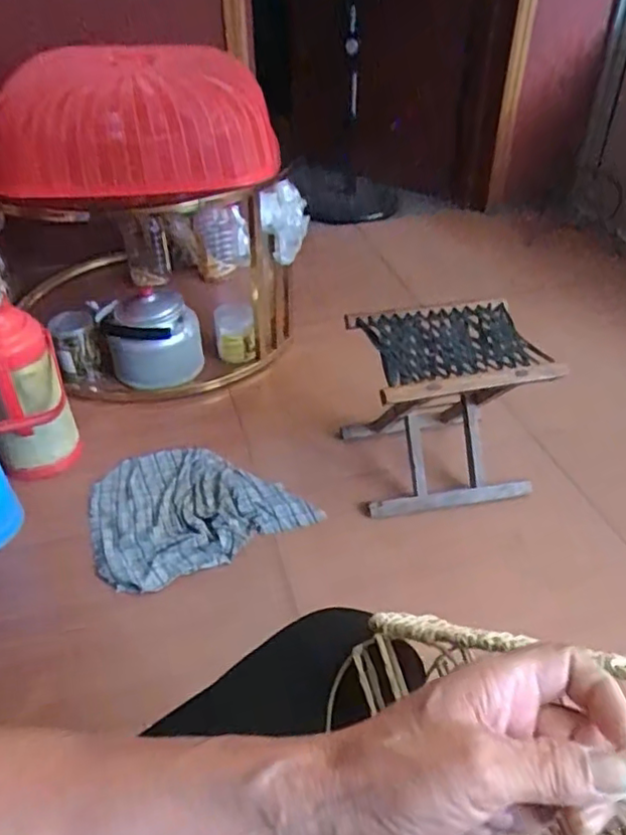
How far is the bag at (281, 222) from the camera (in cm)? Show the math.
Edge pixels: (264, 190), (292, 263)
Physical size ~ 17.6 cm
Apparent size = sqrt((292 - 264)**2 + (263 - 190)**2) = 78 px
Focal length ~ 640 px
Depth = focal length * physical size / apparent size = 640 * 17.6 / 78 = 144.4 cm
